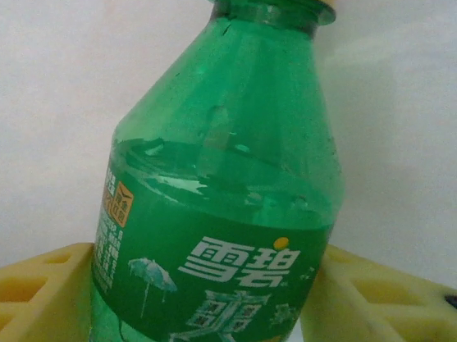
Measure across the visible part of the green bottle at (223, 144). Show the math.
Actual size ~ 5.2 cm
Endpoints: (112, 142), (335, 148)
Apparent size = sqrt((335 - 112)**2 + (148 - 142)**2) = 223 px
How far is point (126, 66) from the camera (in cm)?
13.5
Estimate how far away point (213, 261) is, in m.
0.06
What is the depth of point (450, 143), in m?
0.10
